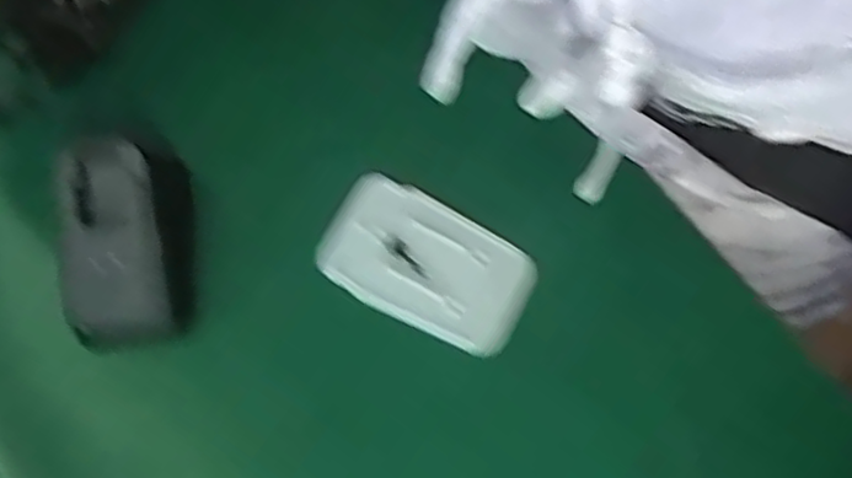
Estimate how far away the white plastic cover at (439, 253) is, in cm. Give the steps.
Edge pixels: (336, 212), (519, 319)
Physical size ≈ 7.7 cm
Apparent size = √((519 - 336)² + (319 - 212)²) = 212 px
Focal length ≈ 810 px
Depth = focal length × physical size / apparent size = 810 × 7.7 / 212 = 29.4 cm
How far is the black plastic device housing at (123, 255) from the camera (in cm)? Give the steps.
Edge pixels: (121, 134), (129, 347)
Physical size ≈ 7.4 cm
Apparent size = √((129 - 121)² + (347 - 134)²) = 213 px
Depth = focal length × physical size / apparent size = 810 × 7.4 / 213 = 28.1 cm
